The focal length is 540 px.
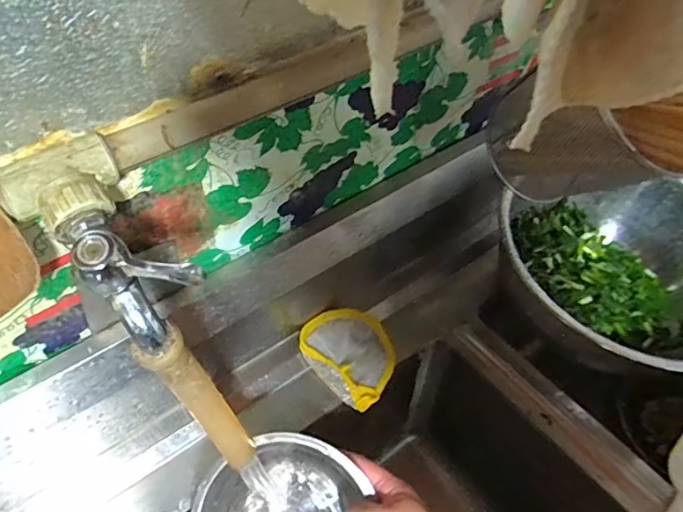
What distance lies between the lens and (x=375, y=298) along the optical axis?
2.211 ft

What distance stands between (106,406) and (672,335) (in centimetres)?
59.1

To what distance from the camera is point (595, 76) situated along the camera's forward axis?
25.7 centimetres

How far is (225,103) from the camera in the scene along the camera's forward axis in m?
0.345

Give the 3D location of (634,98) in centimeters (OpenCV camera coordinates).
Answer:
(12.8, -6.9, 24.6)

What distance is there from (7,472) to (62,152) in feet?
0.955

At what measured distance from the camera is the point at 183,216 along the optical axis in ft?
1.402

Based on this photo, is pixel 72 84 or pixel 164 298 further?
pixel 164 298

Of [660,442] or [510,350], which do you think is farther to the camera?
[660,442]

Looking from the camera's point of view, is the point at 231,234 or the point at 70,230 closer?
the point at 70,230

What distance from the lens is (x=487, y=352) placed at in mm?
577

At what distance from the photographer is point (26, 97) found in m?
0.292

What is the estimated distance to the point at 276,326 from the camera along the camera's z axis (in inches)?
22.15

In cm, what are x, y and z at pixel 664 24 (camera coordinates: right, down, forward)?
(12.9, -9.3, 22.5)

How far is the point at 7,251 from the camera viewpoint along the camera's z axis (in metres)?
0.295

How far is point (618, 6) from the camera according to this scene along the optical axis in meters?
0.239

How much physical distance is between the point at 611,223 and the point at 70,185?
61.6 cm

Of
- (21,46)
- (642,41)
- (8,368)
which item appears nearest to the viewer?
(642,41)

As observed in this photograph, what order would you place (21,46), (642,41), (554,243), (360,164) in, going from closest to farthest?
(642,41) → (21,46) → (360,164) → (554,243)

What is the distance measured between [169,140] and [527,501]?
55.6 cm

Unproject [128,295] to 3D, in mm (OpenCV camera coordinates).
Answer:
(-114, 21, 280)

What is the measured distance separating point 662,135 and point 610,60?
153mm

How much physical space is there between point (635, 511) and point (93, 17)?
1.839 ft
